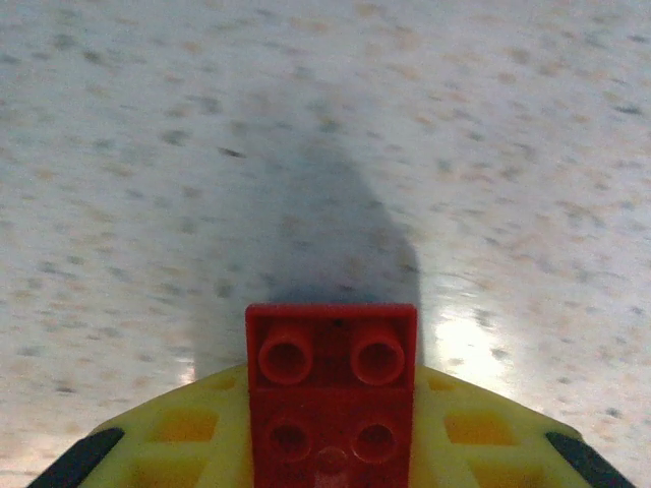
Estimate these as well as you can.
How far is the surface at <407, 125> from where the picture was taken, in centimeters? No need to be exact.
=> about 8 cm
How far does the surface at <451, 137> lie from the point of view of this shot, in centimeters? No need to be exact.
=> about 8 cm
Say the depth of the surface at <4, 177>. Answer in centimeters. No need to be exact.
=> about 8 cm
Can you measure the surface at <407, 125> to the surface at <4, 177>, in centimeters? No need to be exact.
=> about 8 cm
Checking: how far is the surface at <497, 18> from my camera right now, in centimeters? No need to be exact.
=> about 8 cm
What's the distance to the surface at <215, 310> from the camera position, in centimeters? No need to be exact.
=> about 9 cm
